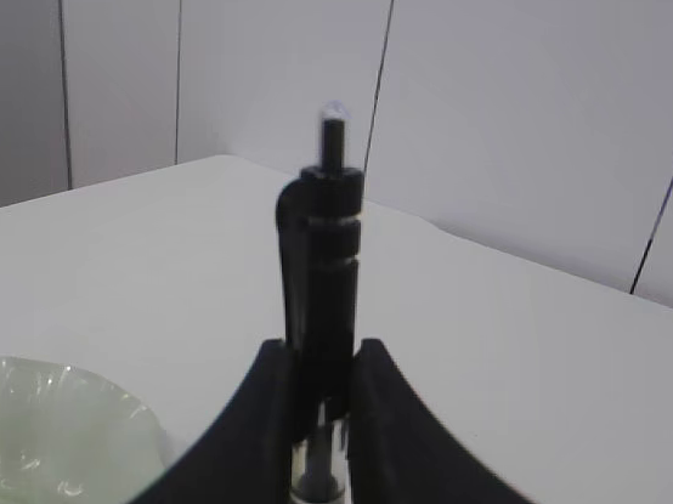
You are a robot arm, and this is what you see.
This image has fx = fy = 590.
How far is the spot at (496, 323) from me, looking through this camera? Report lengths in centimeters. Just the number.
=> 63.6
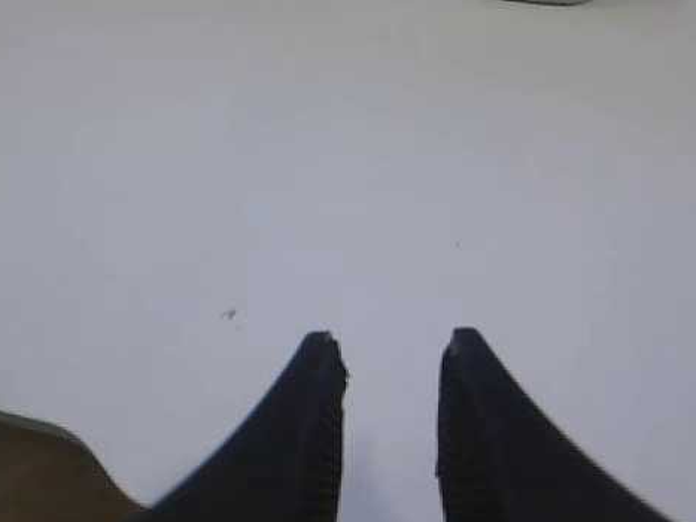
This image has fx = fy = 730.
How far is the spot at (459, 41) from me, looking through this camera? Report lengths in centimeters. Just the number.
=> 50.1
